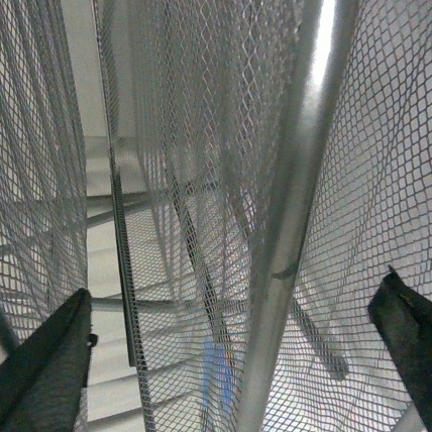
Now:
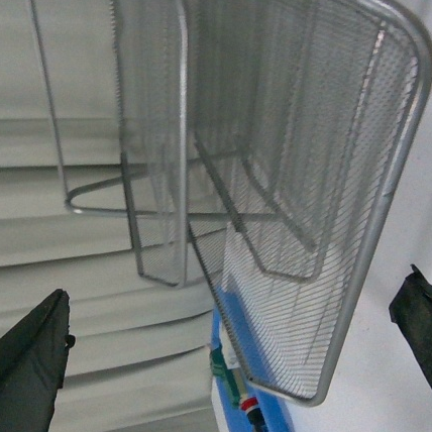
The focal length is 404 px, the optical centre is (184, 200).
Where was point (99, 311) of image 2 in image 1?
hidden
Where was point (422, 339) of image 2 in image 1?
on the gripper
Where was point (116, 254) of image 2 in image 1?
hidden
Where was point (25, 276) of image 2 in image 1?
out of view
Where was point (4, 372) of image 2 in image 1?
on the gripper
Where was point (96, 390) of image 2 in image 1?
out of view
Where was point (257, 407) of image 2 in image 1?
out of view
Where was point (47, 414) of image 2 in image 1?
on the gripper
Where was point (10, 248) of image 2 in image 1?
out of view
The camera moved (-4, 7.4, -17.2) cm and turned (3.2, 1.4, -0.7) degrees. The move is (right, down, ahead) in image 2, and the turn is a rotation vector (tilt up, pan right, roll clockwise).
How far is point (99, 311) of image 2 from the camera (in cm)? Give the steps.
Same point in image 1: hidden, so can't triangulate
Depth by eye ≈ 76.7 cm
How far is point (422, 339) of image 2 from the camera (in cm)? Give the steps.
Same point in image 1: it moves with the camera, so can't triangulate
Depth by eye ≈ 9.2 cm
